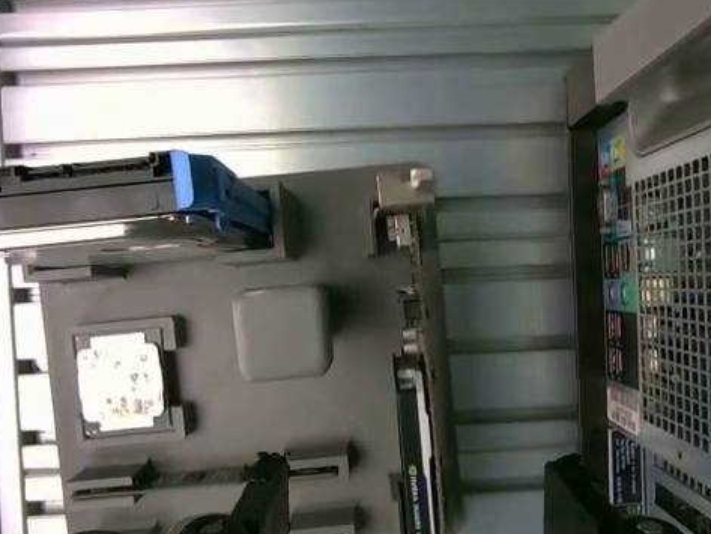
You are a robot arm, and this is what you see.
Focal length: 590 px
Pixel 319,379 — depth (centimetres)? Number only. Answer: 32.8
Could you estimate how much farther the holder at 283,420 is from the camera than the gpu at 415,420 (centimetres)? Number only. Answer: 7.7
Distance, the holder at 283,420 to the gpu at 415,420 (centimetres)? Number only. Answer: 10.3
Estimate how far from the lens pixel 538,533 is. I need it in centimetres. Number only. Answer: 32.9
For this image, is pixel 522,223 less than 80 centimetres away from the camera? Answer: yes
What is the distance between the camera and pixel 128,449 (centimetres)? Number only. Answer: 32.7
